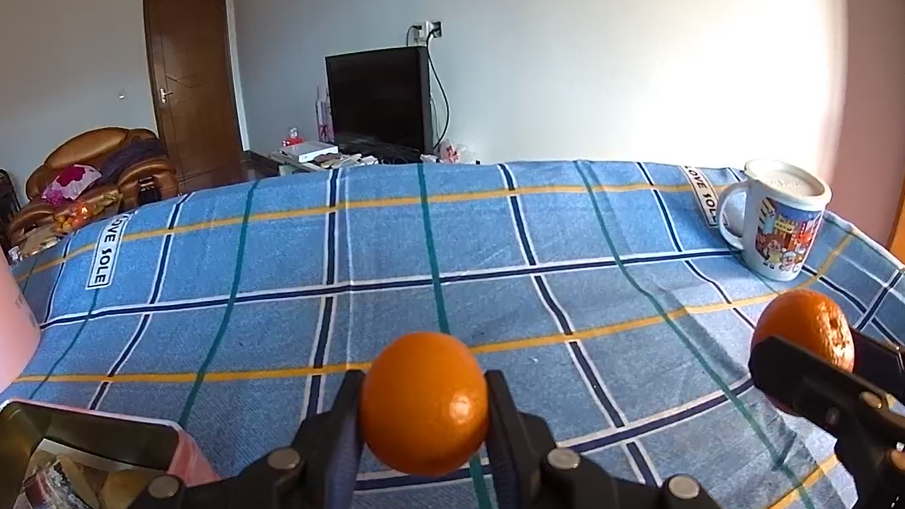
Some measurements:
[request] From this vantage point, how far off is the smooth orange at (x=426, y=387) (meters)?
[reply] I'd estimate 0.096 m.
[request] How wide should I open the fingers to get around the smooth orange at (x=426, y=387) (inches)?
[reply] The smooth orange at (x=426, y=387): about 1.3 in.
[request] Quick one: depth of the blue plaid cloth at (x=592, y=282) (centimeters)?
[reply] Roughly 29.6 cm from the viewpoint.
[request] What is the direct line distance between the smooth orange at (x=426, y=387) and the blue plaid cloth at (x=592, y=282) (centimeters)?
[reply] Just about 24.0 cm.
